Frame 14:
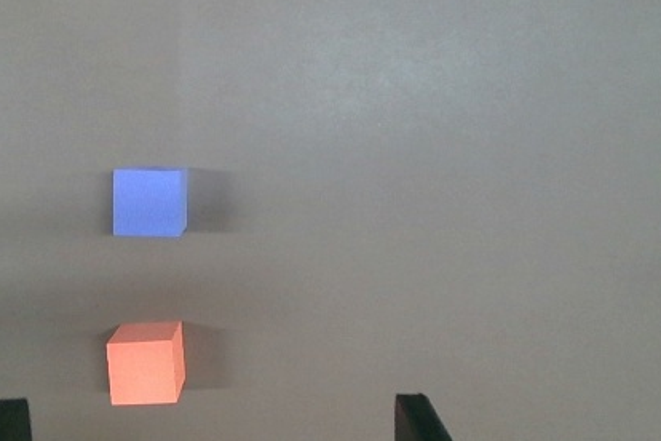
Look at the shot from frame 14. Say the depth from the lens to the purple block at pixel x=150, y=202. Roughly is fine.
553 millimetres.
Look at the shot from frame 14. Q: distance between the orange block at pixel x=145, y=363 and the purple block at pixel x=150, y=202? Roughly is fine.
152 millimetres.
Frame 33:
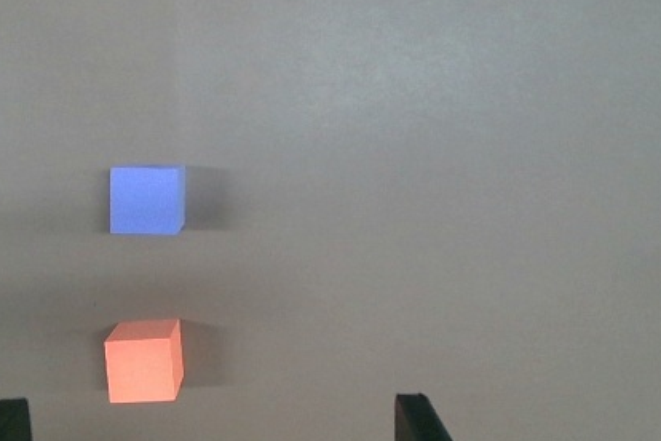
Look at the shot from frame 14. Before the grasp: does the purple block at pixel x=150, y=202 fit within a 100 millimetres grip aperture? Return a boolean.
True
